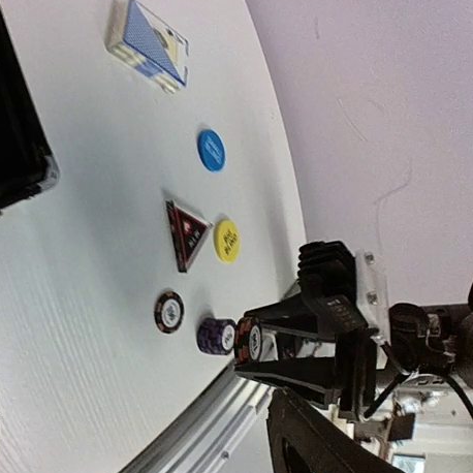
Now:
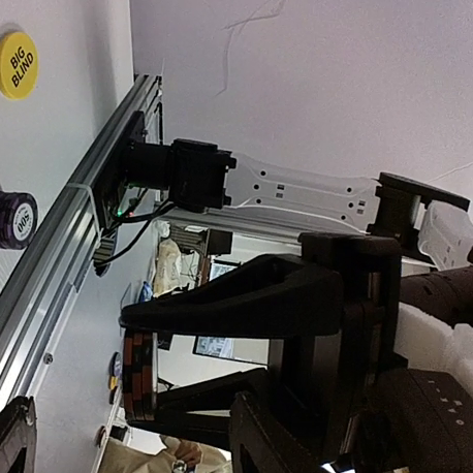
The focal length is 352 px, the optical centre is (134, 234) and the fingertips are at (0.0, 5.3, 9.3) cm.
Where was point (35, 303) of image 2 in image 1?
[225, 406]
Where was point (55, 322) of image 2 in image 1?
[236, 429]
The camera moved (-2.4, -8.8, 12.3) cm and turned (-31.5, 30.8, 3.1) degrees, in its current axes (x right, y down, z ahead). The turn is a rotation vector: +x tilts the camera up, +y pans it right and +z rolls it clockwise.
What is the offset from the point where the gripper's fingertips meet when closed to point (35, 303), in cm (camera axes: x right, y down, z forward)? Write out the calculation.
Same point in image 1: (225, 406)
Lens distortion: too large to triangulate
Estimated depth ≈ 29.9 cm
Right of the camera ≈ -8.7 cm
Down from the camera ≈ 6.1 cm
From the fingertips = (right, down, depth) − fingertips = (-8.7, 6.1, 29.9) − (0.0, 5.3, 9.3) = (-8.7, 0.8, 20.6) cm
If I closed now, would that point be between the fingertips? no
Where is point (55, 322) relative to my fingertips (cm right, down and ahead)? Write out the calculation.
Same point in image 1: (236, 429)
Lens distortion: too large to triangulate
Estimated depth ≈ 33.9 cm
Right of the camera ≈ -7.9 cm
Down from the camera ≈ 8.9 cm
From the fingertips = (right, down, depth) − fingertips = (-7.9, 8.9, 33.9) − (0.0, 5.3, 9.3) = (-7.9, 3.6, 24.6) cm
If I closed now, would that point be between the fingertips? no
